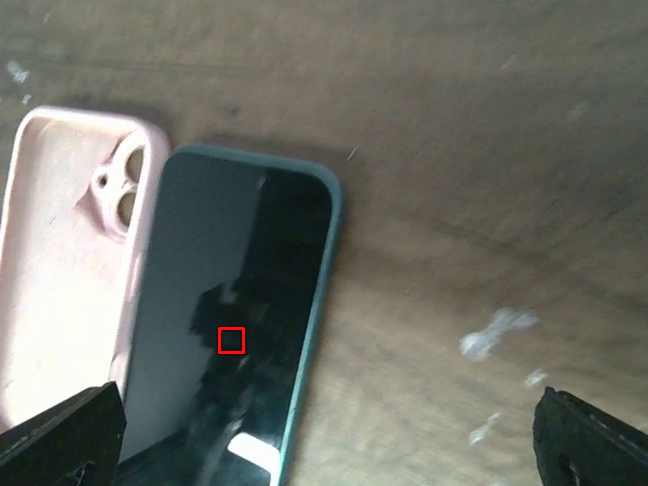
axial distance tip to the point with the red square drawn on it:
51 mm
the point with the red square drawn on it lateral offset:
Left 36 mm
